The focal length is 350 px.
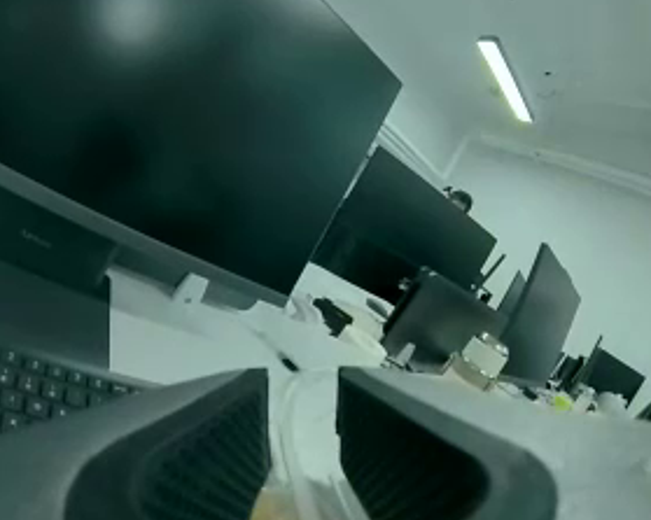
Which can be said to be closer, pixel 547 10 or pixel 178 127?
pixel 178 127

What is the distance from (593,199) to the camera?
130.34 inches

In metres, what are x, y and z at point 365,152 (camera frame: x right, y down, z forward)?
(0.048, -0.126, 0.403)

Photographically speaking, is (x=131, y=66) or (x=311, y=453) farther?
(x=311, y=453)

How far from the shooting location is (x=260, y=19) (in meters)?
0.28

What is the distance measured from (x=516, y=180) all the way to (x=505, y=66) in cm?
167.9

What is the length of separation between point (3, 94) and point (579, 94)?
4162 mm

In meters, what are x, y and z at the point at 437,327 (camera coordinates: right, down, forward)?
(0.303, 0.189, 0.958)

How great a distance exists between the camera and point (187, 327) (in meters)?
0.47

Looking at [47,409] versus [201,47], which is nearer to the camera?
[47,409]

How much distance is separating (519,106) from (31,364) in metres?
3.70

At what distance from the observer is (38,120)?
209 millimetres

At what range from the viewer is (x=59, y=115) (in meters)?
0.22

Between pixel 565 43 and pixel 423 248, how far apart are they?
2.89m

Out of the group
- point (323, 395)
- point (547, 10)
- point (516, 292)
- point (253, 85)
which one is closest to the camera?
point (253, 85)

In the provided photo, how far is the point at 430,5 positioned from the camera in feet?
9.02

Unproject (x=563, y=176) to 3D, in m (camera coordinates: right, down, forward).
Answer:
(2.709, -0.852, 3.537)

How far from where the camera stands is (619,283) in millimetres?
2983

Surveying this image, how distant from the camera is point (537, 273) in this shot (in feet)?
2.36

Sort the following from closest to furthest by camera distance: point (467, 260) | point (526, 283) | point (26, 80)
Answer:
1. point (26, 80)
2. point (526, 283)
3. point (467, 260)

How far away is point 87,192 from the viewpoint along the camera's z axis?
0.25 metres

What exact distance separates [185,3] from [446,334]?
993mm

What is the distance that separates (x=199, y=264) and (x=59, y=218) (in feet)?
0.53
